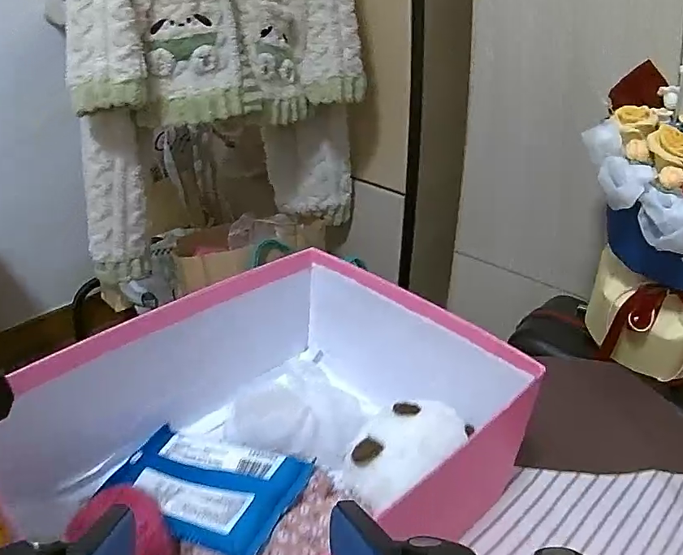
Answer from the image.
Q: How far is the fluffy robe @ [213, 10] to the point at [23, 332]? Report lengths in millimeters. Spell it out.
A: One thousand one hundred thirty-six millimetres
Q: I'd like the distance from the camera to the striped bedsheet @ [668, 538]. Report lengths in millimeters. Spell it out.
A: Three hundred sixty-five millimetres
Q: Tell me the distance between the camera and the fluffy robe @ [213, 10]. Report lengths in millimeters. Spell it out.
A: Nine hundred fifty-two millimetres
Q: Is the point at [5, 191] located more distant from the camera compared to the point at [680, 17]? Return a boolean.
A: True
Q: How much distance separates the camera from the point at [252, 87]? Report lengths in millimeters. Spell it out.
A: One thousand fifty-nine millimetres
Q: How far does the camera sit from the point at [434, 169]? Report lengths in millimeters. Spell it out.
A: One thousand two hundred ninety-four millimetres
